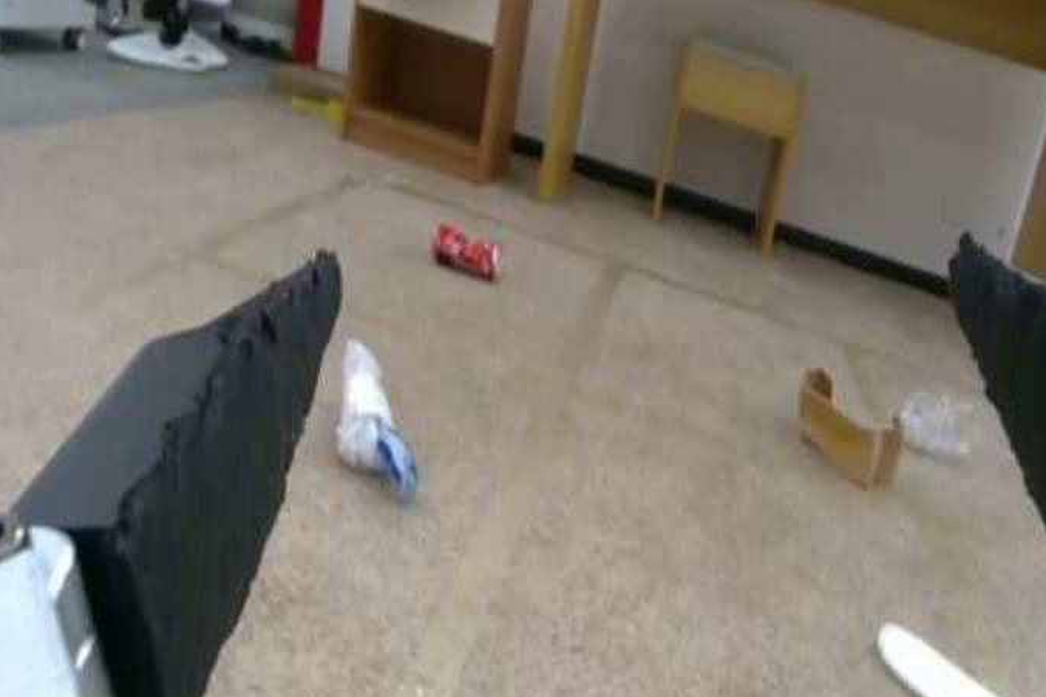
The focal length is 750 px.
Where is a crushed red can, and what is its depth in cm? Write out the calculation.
Pixel: (478, 255)
Edges: (433, 240), (500, 263)
Size in the image = √((500 - 433)² + (263 - 240)²) = 71 px
Real size ≈ 12.9 cm
Distance from the camera = focal length · real size / size in the image = 750 · 12.9 / 71 = 136.3 cm
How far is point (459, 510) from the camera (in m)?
0.809
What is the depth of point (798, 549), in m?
0.908
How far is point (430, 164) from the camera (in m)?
1.982
